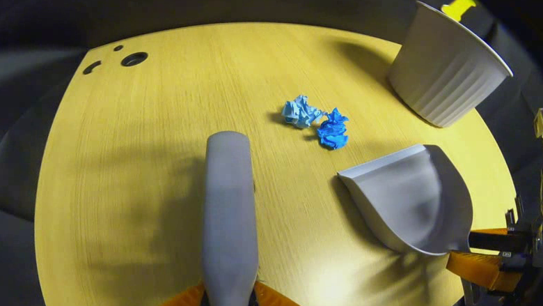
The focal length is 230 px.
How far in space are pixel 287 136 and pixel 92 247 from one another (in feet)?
0.919

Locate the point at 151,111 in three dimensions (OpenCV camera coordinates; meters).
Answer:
(-0.162, -0.071, 0.272)

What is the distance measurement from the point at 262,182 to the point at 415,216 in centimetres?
22.6

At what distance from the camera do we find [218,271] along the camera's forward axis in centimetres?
10.2

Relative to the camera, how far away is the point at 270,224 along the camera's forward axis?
0.220m

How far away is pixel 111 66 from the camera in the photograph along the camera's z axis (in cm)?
32.1

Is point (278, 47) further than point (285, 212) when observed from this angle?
Yes

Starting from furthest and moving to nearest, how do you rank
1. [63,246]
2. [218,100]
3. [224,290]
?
[218,100] → [63,246] → [224,290]

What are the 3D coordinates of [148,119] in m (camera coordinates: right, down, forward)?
(-0.161, -0.056, 0.263)

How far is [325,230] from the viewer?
8.93 inches

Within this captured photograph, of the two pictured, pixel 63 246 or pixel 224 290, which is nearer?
pixel 224 290

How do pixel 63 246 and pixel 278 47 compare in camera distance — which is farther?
pixel 278 47

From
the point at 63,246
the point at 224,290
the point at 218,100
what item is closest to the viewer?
the point at 224,290

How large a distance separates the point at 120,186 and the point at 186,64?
255 mm

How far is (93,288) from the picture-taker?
136 millimetres

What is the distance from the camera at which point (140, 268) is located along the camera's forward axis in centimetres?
16.5

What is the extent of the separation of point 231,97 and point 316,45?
0.284m

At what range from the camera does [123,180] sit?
0.697 feet

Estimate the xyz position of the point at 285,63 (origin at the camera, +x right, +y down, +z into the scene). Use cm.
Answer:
(3.1, -18.6, 37.7)

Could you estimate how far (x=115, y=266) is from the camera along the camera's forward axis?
0.520ft

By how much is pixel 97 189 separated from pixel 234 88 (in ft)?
0.802

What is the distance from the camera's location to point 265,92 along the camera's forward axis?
32.2 cm

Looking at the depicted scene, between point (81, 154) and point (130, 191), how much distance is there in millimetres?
110
